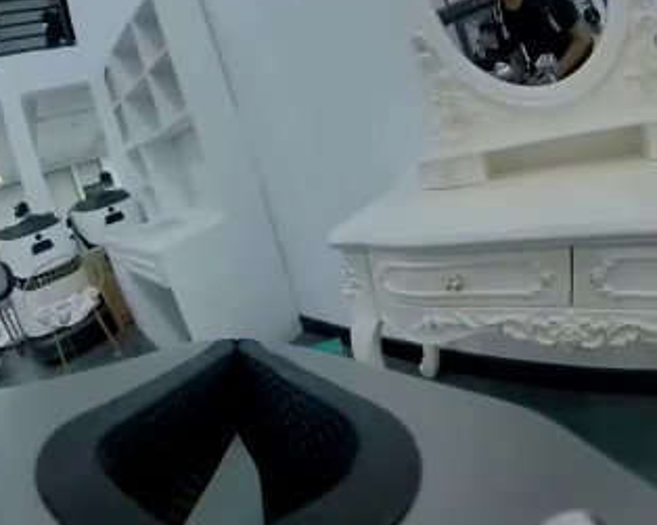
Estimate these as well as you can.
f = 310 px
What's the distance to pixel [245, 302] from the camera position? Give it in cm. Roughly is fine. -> 139 cm
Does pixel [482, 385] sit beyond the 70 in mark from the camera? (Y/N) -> N
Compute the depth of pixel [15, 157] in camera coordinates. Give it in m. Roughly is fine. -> 1.84 m
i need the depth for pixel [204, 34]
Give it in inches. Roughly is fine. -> 42 in
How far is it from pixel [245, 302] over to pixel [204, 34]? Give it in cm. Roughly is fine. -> 123 cm
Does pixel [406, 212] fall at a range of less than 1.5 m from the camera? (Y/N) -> Y
